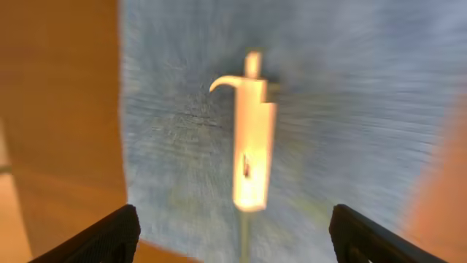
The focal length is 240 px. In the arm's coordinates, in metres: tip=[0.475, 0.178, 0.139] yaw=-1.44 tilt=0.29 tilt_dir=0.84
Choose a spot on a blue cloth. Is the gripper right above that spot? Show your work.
Blue cloth: at (350, 109)
Going straight down, the gripper lands at: (264, 138)
Error right in the picture: about 0.071 m
Error up in the picture: about 0.026 m
Picture right, in the arm's axes = (cos(yaw), sin(yaw)) = (cos(-1.44), sin(-1.44)) = (0.130, -0.991)
Picture up, in the arm's axes = (-sin(yaw), cos(yaw)) = (0.991, 0.130)
Move = error right * picture right + error up * picture up = 0.071 * (0.130, -0.991) + 0.026 * (0.991, 0.130) = (0.035, -0.067) m
Goal = tip + move = (0.475, 0.178) + (0.035, -0.067) = (0.510, 0.111) m
Distance to move = sqrt(0.035^2 + (-0.067)^2) = 0.076 m
Lined up (within 0.02 m)? 0.076 >= 0.02, so no
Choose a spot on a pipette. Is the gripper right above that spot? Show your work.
Pipette: at (252, 147)
Going straight down, the gripper lands at: (264, 138)
Error right in the picture: about -0.010 m
Error up in the picture: about -0.008 m
Picture right, in the arm's axes = (cos(yaw), sin(yaw)) = (cos(-1.44), sin(-1.44)) = (0.130, -0.991)
Picture up, in the arm's axes = (-sin(yaw), cos(yaw)) = (0.991, 0.130)
Move = error right * picture right + error up * picture up = -0.010 * (0.130, -0.991) + (-0.008) * (0.991, 0.130) = (-0.009, 0.009) m
Goal = tip + move = (0.475, 0.178) + (-0.009, 0.009) = (0.466, 0.187) m
Distance to move = sqrt((-0.009)^2 + 0.009^2) = 0.013 m
Lined up (within 0.02 m)? 0.013 < 0.02, so yes
